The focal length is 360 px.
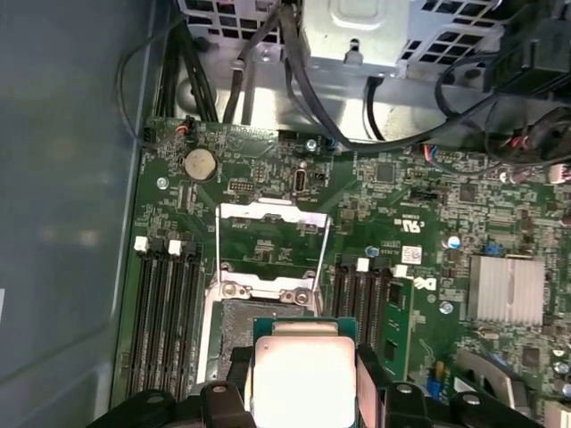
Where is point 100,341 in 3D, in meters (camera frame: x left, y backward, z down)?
(0.106, -0.204, 0.072)

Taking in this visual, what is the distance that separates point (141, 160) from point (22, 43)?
4.65 inches

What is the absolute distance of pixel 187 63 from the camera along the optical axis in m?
0.245

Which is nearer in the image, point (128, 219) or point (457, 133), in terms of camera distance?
point (128, 219)

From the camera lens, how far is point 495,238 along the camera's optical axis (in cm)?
23.9

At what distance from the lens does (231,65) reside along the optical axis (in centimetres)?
25.3

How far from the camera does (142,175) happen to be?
231 millimetres

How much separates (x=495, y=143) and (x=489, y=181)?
0.026 meters

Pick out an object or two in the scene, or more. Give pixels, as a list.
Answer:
- green board (258,312)

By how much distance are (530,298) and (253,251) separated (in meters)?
0.181

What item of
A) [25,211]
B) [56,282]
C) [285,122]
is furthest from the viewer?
[285,122]

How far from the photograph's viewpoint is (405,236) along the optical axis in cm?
23.6

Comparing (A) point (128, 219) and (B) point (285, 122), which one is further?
(B) point (285, 122)

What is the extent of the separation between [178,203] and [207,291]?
60 millimetres

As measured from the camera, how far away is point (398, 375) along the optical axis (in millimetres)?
203

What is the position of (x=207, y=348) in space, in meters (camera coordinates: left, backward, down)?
(0.048, -0.224, 0.083)

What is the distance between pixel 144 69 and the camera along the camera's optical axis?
225 millimetres

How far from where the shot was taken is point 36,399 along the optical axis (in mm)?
150
